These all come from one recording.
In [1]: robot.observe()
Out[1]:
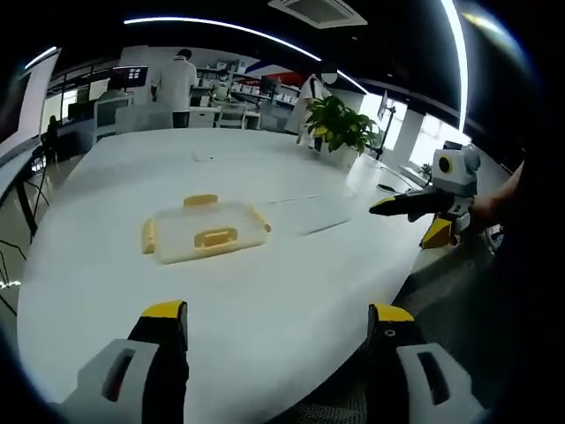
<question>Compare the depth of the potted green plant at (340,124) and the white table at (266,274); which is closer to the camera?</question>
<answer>Between the white table at (266,274) and the potted green plant at (340,124), the nearer to the camera turns out to be the white table.</answer>
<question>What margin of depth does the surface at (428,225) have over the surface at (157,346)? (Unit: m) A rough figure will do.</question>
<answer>In this image, the surface at (428,225) is behind the surface at (157,346) by roughly 0.54 meters.</answer>
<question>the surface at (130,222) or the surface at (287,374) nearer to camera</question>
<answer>In the depth comparison of the surface at (130,222) and the surface at (287,374), the closer one is the surface at (287,374).</answer>
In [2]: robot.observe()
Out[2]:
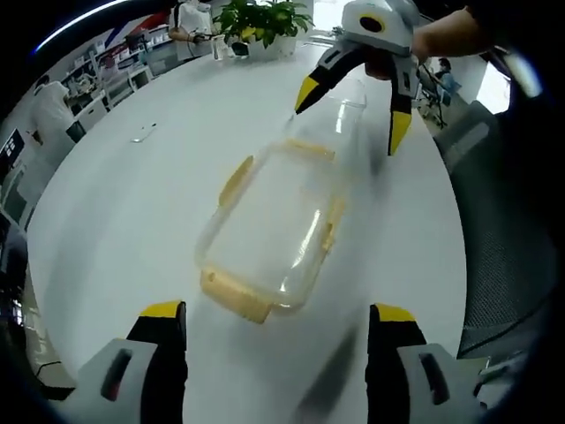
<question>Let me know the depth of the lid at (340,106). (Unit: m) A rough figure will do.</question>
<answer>The camera is separated from the lid at (340,106) by 0.31 meters.</answer>
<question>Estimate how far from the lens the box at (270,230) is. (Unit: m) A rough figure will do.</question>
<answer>The box at (270,230) is at a depth of 0.17 meters.</answer>
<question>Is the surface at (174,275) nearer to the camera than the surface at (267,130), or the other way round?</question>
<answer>Of the surface at (267,130) and the surface at (174,275), the one in front from the camera's view is the surface at (174,275).</answer>
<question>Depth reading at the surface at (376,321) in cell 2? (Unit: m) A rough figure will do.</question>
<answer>The camera is separated from the surface at (376,321) in cell 2 by 0.08 meters.</answer>
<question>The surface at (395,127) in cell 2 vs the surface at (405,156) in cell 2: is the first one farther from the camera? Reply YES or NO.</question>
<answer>NO</answer>
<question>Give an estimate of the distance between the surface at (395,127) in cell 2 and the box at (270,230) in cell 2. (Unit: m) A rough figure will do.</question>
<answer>The straight-line distance between the surface at (395,127) in cell 2 and the box at (270,230) in cell 2 is 0.16 meters.</answer>
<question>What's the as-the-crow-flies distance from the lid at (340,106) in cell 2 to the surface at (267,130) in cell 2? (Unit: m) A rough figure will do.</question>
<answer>Taking depth into account, the lid at (340,106) in cell 2 and the surface at (267,130) in cell 2 are 0.17 meters apart.</answer>
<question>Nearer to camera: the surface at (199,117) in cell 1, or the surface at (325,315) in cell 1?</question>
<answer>Of the surface at (199,117) in cell 1 and the surface at (325,315) in cell 1, the shallower in depth is the surface at (325,315) in cell 1.</answer>
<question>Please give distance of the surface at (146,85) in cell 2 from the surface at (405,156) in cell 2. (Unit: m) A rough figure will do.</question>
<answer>The surface at (405,156) in cell 2 lies at a distance from the surface at (146,85) in cell 2 of about 1.09 meters.</answer>
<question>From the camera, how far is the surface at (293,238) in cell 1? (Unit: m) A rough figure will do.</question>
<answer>From the look of it, the surface at (293,238) in cell 1 is 0.32 meters from the camera.</answer>
